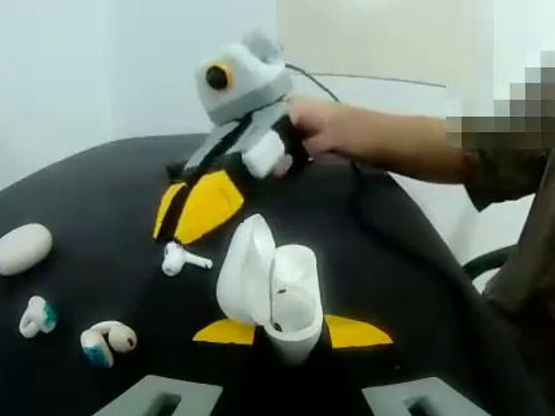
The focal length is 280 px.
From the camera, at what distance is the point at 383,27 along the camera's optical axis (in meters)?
0.577

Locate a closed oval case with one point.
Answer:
[21, 248]

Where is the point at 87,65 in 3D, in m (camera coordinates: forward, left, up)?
(0.556, 0.543, 0.384)

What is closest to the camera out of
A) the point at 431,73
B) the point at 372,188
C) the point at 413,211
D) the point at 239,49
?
the point at 239,49

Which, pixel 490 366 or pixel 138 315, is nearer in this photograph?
pixel 490 366

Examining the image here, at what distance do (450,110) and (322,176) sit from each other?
0.593 m

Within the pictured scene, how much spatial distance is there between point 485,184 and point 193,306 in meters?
0.325

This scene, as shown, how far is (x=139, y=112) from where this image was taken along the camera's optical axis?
734 mm

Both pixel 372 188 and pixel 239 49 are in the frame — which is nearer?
pixel 239 49

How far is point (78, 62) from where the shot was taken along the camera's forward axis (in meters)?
0.517

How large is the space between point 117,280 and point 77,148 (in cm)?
66.0

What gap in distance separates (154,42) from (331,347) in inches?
33.58

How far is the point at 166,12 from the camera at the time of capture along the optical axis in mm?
595

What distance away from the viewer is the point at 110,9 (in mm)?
562

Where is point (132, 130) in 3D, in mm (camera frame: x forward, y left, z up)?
(760, 462, 237)

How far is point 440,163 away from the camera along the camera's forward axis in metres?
0.270

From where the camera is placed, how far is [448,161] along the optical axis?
26.6cm

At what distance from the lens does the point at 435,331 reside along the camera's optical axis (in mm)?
111

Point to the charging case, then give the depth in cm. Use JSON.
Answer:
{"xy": [272, 293], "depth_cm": 10.3}
